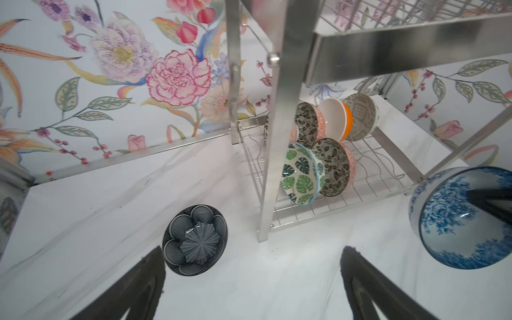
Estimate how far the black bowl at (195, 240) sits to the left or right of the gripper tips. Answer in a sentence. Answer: The side offset from the fingertips to the black bowl at (195, 240) works out to 115 millimetres left.
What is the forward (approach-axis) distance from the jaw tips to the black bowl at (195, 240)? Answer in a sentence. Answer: Projected onto the approach axis, the distance from the fingertips to the black bowl at (195, 240) comes to 184 millimetres.
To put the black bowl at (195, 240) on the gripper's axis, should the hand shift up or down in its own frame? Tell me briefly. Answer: You'd move down.
